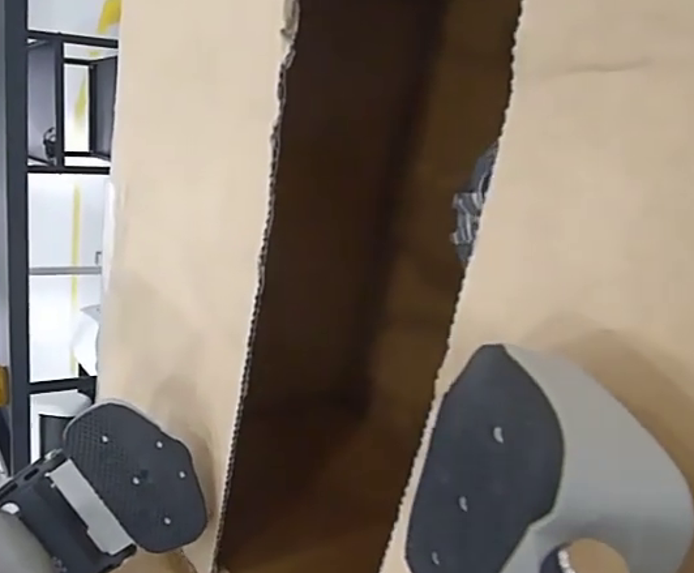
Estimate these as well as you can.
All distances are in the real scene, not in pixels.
Please estimate how far pixel (455, 63) lies from pixel (20, 298).
23.1 inches
Could you tell me how far apart pixel (168, 166) and pixel (131, 505) really are?
4.6 inches
Seen from the camera, which is farther off, pixel (20, 298) or pixel (168, 166)?
pixel (20, 298)
Can you measure pixel (609, 538) to pixel (337, 118)?
10.3 inches
Between pixel (368, 346) and pixel (609, 538), which is nearer the lens?
pixel (609, 538)
Ranking pixel (131, 505) and pixel (337, 118) by distance from the camera, which comes out farther?
pixel (337, 118)
